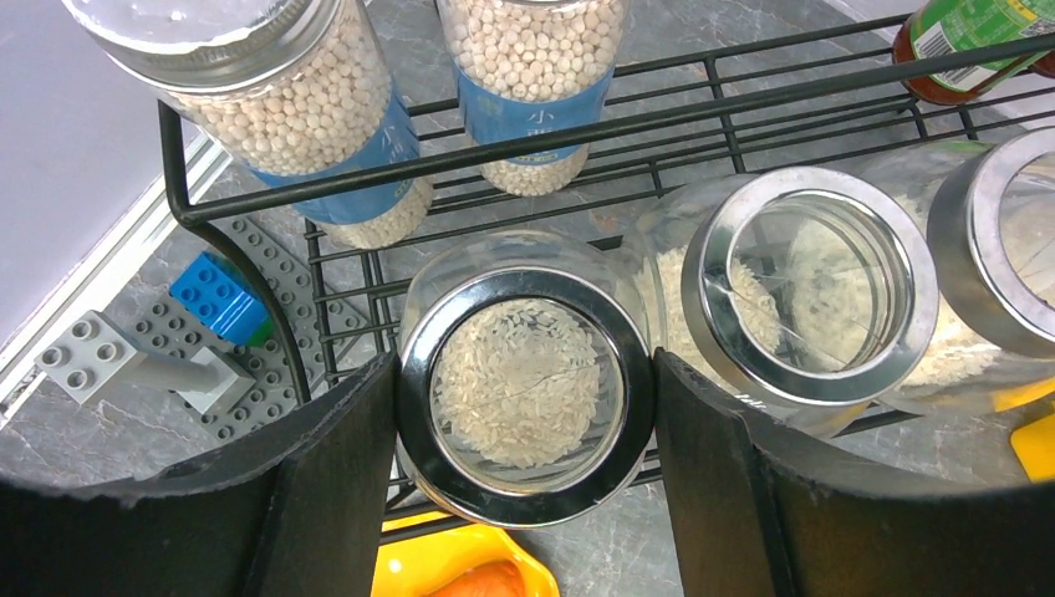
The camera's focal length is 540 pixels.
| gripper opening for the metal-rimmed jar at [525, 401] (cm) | 6.3 |
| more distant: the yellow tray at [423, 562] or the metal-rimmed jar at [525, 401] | yellow tray |
